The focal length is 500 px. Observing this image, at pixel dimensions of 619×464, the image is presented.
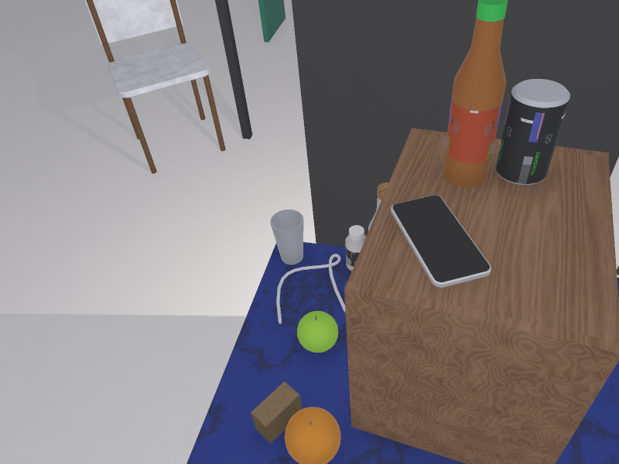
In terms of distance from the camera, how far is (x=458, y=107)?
0.607 m

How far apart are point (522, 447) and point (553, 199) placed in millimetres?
322

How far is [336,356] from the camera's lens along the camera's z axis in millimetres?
888

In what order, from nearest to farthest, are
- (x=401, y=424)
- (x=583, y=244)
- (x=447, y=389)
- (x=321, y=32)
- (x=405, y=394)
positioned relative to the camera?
1. (x=583, y=244)
2. (x=447, y=389)
3. (x=405, y=394)
4. (x=401, y=424)
5. (x=321, y=32)

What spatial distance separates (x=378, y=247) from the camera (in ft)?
1.987

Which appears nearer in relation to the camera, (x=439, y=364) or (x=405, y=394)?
(x=439, y=364)

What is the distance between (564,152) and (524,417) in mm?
366

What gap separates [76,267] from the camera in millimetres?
2151

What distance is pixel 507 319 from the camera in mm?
515

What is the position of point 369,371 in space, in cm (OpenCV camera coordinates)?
(7.9, 18.4, 66.2)

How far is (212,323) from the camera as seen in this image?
1.874 metres

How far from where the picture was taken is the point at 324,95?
1205mm

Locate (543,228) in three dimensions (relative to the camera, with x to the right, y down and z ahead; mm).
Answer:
(282, -4, 606)

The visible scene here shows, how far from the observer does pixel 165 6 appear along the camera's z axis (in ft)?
8.269

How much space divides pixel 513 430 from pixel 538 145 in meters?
0.357

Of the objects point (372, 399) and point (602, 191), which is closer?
point (602, 191)

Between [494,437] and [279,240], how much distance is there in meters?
0.524
